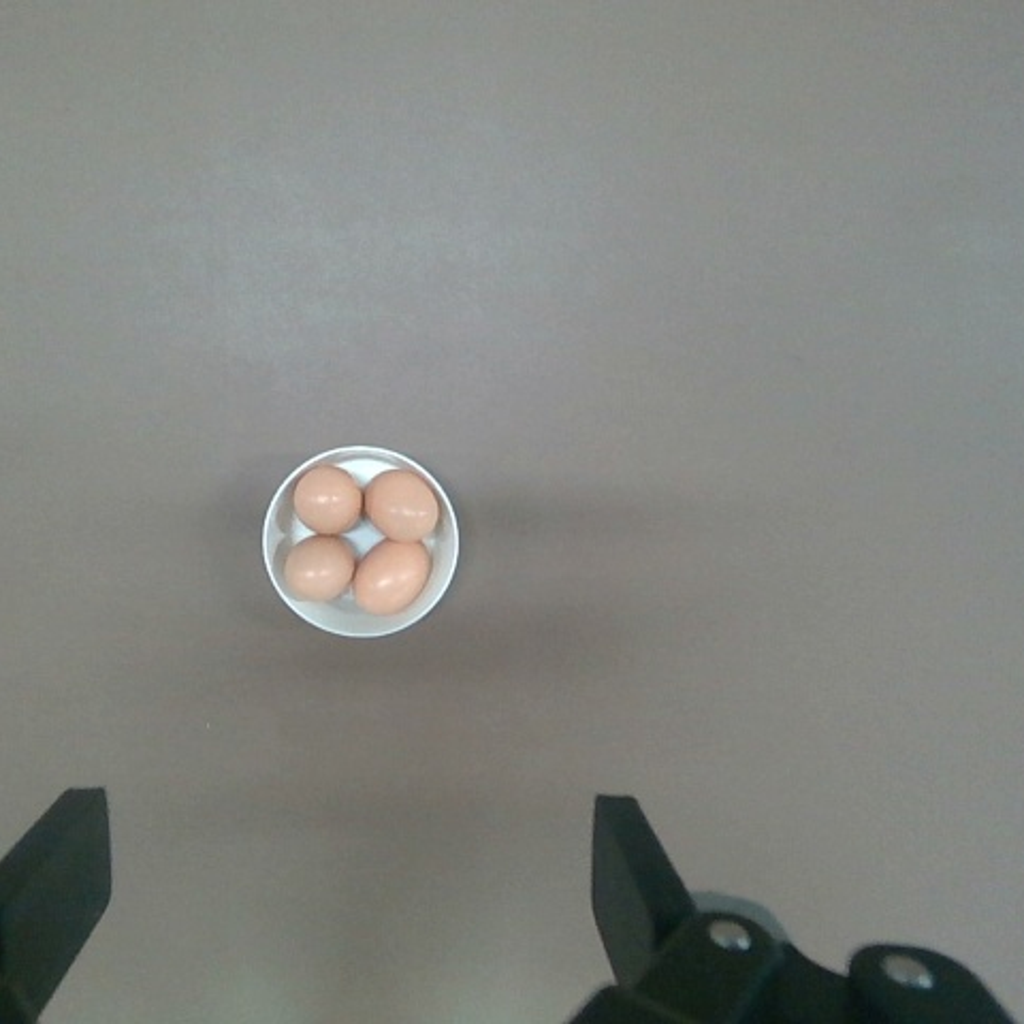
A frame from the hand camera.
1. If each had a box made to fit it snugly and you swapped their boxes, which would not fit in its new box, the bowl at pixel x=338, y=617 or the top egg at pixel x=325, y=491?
the bowl
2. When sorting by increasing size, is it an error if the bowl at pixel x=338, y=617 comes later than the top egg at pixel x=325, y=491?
no
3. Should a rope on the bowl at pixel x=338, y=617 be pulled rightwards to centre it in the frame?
yes
